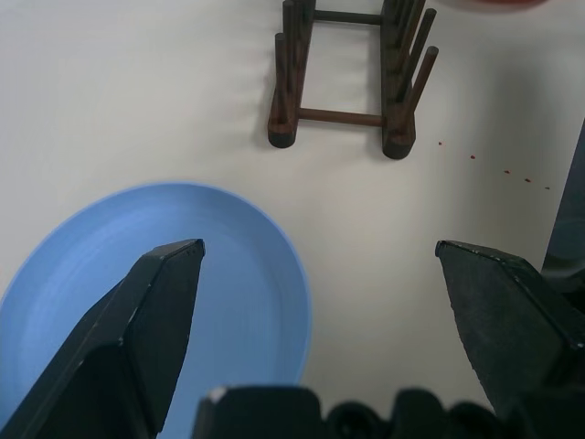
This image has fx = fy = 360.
In this picture, how far from the camera is the spot at (307, 160), in cm? -> The camera sees the spot at (307, 160) at a depth of 29.4 cm.
I'm trying to tell which is farther from the camera, the spot at (252, 143) or the spot at (46, 256). -> Comparing how far the spot at (252, 143) and the spot at (46, 256) are from the camera, the farther is the spot at (252, 143).
Depth to the spot at (187, 305), please. (in cm) -> Relative to the camera, the spot at (187, 305) sits at a depth of 9.0 cm.
Need depth of the spot at (241, 258) from the camera. (in cm) -> From the look of it, the spot at (241, 258) is 24.9 cm from the camera.
Distance of the spot at (307, 166) from the lens, in cm? -> The camera is separated from the spot at (307, 166) by 29.1 cm.
how far between the spot at (187, 305) and the spot at (241, 258)
(in cm) -> The direct distance between the spot at (187, 305) and the spot at (241, 258) works out to 16.0 cm.
How far do you reckon the spot at (358, 311) is from the spot at (252, 143), in cm? -> From the spot at (358, 311) to the spot at (252, 143) it is 16.1 cm.
Range to the spot at (358, 311), in cm? -> From the viewpoint of this photo, the spot at (358, 311) is 23.5 cm away.
